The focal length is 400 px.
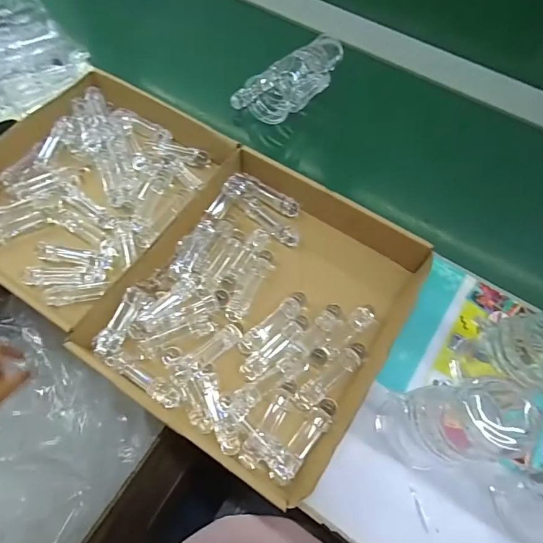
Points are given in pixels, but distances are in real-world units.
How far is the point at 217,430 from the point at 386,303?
23.9cm

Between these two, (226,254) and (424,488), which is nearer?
(424,488)

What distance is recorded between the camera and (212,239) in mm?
499

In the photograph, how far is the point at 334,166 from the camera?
1152mm

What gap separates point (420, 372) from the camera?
1.471 feet

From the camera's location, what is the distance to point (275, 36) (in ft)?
3.001

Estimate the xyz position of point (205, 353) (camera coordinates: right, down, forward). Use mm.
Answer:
(-72, 90, 431)

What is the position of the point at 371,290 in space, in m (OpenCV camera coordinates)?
(0.122, 0.023, 0.484)

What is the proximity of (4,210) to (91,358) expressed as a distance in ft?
0.844

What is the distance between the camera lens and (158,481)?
1.940 ft

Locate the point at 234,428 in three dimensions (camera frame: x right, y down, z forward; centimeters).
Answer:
(-3.7, 15.8, 40.0)

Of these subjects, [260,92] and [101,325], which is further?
[260,92]

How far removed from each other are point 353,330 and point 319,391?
0.260 ft

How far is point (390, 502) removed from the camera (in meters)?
0.399

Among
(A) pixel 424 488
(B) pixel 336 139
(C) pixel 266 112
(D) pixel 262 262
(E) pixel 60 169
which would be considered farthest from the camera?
(B) pixel 336 139

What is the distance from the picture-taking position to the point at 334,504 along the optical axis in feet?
1.314

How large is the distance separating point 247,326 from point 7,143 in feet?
1.342

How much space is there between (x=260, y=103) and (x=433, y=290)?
370 millimetres

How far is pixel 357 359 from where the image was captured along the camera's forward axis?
43.8 cm

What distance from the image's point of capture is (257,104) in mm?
605

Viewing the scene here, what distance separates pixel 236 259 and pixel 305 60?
0.339 metres

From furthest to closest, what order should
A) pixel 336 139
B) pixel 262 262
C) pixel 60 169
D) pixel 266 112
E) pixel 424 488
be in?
pixel 336 139, pixel 266 112, pixel 60 169, pixel 262 262, pixel 424 488

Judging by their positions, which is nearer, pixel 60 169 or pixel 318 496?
pixel 318 496
